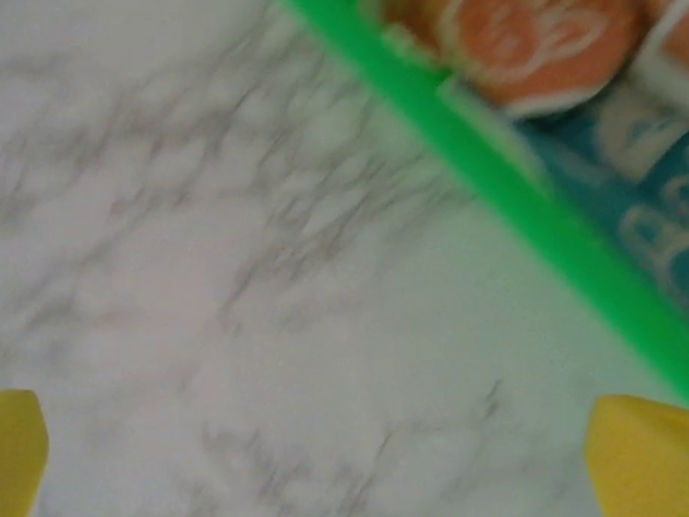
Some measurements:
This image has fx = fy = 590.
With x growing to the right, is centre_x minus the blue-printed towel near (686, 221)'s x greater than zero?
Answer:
no
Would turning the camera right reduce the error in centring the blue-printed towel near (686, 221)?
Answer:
yes
